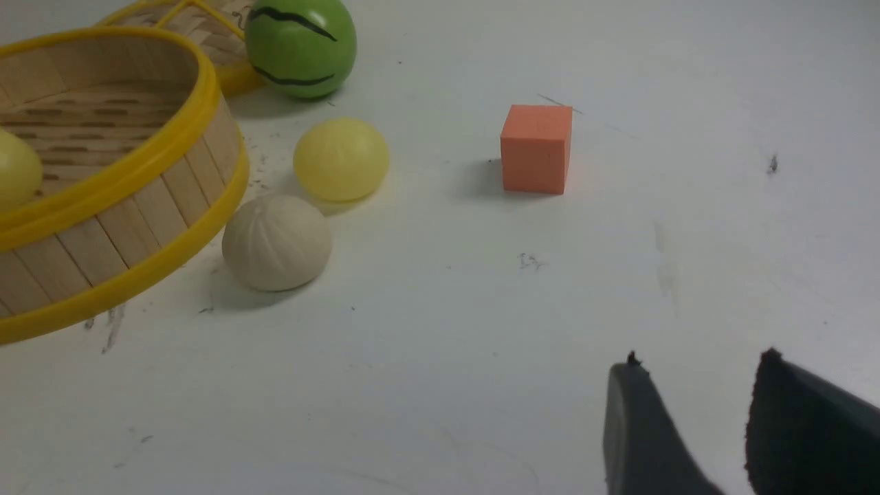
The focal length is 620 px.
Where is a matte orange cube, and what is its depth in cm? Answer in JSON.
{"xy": [536, 147], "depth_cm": 32.8}
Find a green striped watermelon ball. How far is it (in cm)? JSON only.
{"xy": [300, 44], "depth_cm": 41.0}
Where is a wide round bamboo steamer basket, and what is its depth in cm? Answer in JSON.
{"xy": [138, 172], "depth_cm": 29.7}
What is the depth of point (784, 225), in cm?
31.3
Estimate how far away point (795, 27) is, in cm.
46.1
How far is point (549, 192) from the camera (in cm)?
34.7
